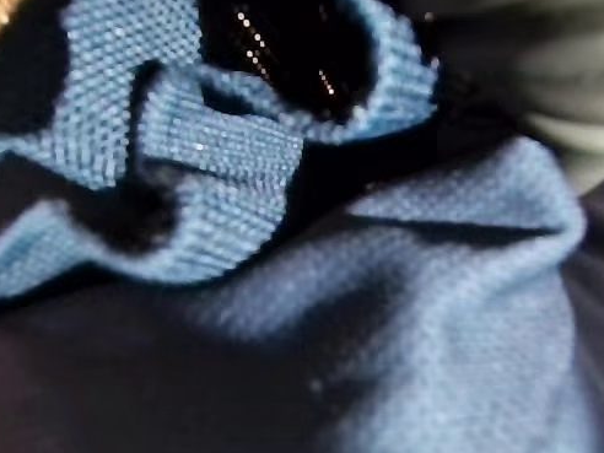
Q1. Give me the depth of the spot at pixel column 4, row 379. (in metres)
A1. Around 0.067 m.

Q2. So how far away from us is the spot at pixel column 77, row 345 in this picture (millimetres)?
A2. Somewhere near 69 mm.

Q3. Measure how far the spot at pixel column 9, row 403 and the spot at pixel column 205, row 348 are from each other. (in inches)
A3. Just about 1.3 in.

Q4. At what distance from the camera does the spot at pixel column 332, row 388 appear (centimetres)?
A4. I'd estimate 5.8 cm.

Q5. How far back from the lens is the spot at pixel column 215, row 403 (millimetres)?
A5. The depth is 59 mm.

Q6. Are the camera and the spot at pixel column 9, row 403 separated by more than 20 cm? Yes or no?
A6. No.

